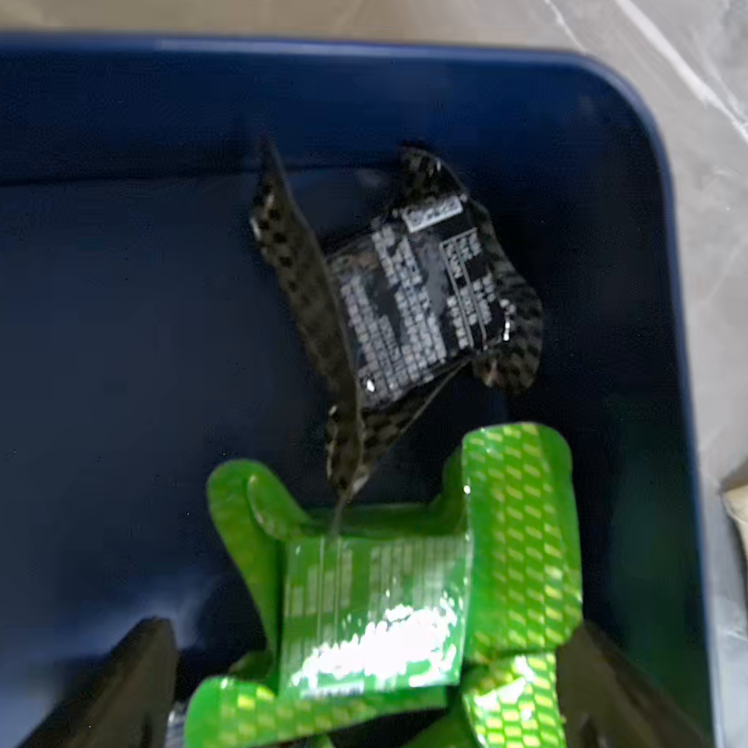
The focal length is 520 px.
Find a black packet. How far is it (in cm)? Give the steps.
Location: (417, 302)
Opposite edges: (296, 324), (508, 259)
Apparent size = √((508 − 296)² + (324 − 259)²) = 222 px
True size ≈ 4.7 cm
Distance from the camera = focal length × true size ÷ apparent size = 520 × 4.7 ÷ 222 = 11.0 cm
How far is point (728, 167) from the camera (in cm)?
16.8
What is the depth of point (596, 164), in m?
0.095
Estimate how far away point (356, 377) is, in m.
0.100
